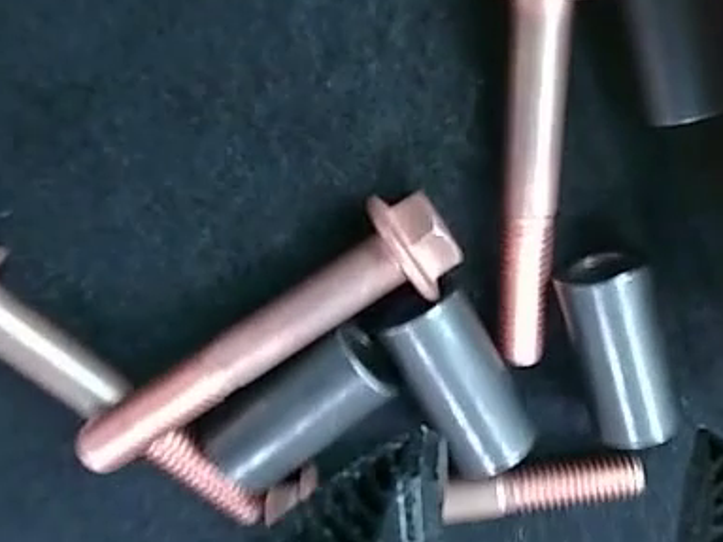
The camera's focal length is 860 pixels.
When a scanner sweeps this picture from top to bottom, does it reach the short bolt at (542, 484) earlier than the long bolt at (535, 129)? No
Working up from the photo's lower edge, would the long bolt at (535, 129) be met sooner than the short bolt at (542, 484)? No
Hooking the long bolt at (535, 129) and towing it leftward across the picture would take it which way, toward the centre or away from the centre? Toward the centre
